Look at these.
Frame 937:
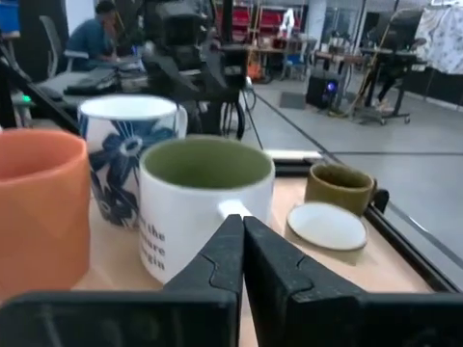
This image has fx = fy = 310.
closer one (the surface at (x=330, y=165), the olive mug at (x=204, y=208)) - The olive mug at (x=204, y=208).
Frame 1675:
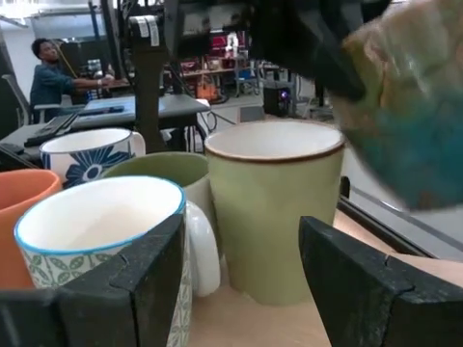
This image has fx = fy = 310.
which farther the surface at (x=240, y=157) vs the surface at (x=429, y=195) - The surface at (x=429, y=195).
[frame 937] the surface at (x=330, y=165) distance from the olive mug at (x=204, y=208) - 0.445m.
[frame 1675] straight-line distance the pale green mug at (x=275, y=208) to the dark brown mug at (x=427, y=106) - 0.100m.
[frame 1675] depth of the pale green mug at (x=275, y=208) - 0.180m.
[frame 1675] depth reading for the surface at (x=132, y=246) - 0.079m.
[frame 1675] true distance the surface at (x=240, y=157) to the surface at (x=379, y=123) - 0.089m.
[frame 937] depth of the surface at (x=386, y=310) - 0.035m.
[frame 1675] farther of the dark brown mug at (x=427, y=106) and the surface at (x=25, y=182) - The surface at (x=25, y=182).
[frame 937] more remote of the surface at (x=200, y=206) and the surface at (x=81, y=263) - The surface at (x=81, y=263).
